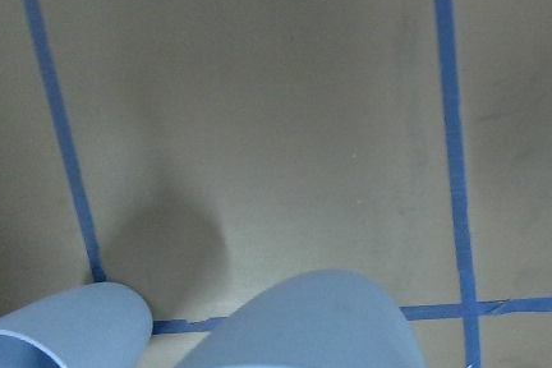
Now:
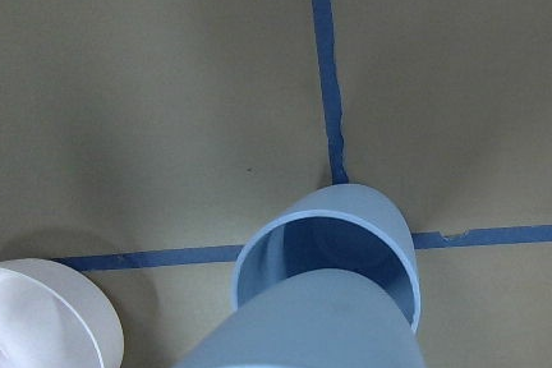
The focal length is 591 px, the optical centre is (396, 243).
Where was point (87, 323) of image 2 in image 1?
out of view
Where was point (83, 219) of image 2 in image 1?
out of view
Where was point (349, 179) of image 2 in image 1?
[106, 278]
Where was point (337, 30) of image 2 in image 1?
[80, 159]
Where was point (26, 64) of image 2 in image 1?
out of view
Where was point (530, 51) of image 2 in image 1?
[235, 176]
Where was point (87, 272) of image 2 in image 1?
out of view
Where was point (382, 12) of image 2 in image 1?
[113, 146]
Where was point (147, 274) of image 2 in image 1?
out of view
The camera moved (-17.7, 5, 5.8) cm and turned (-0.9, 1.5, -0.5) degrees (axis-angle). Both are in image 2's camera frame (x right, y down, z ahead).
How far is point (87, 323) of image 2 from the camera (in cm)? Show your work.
In image 1: out of view, so can't triangulate
Depth by eye ≈ 32.4 cm
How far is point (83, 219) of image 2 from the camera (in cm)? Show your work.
In image 1: out of view, so can't triangulate
Depth by eye ≈ 34.8 cm
